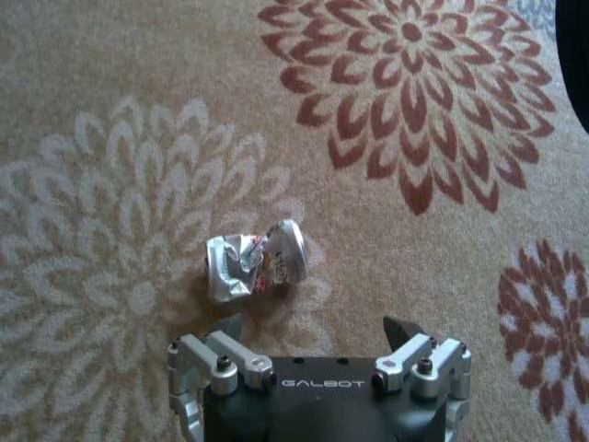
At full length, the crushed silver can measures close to 105 mm.
